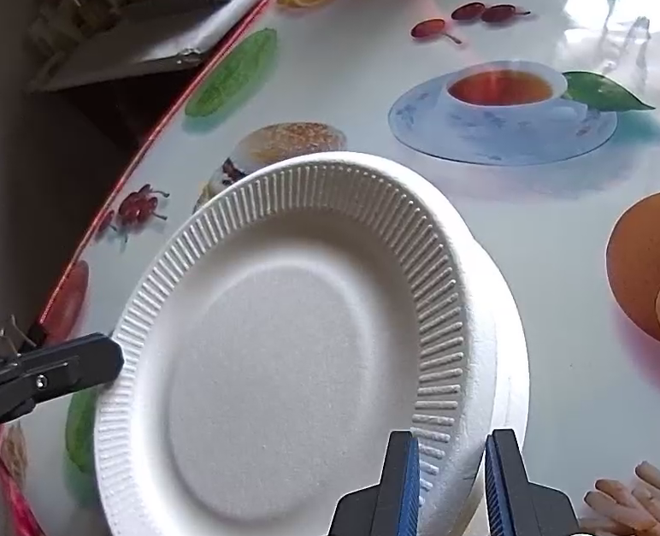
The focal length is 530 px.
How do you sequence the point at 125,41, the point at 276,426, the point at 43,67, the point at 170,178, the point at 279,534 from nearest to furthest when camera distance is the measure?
1. the point at 279,534
2. the point at 276,426
3. the point at 170,178
4. the point at 125,41
5. the point at 43,67

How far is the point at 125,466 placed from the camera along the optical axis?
0.188 meters

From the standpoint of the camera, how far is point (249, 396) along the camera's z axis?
0.595 feet

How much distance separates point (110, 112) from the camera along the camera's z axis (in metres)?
1.033

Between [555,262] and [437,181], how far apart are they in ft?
0.215

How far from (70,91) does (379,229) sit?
42.76 inches

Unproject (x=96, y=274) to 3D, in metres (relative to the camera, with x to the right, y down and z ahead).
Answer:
(-0.160, 0.002, 0.332)

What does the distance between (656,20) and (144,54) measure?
544 mm

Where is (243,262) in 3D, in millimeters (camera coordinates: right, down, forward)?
(-35, -2, 211)

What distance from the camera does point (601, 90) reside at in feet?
0.640

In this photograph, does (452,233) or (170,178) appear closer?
(452,233)

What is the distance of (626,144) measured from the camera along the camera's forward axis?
0.175 m

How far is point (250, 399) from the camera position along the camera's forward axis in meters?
0.181

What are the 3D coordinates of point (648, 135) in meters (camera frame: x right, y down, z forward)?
(0.120, -0.055, 0.172)

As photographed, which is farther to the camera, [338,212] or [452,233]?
[338,212]

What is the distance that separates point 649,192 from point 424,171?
0.094 m

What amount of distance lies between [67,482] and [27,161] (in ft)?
3.152

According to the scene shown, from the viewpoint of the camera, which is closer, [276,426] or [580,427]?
[580,427]

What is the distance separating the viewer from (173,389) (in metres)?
0.205

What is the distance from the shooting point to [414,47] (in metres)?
0.277

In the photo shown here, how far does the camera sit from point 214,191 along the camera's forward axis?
30.0 centimetres

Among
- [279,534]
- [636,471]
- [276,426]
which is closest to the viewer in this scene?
[636,471]

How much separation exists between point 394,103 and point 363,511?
8.31 inches
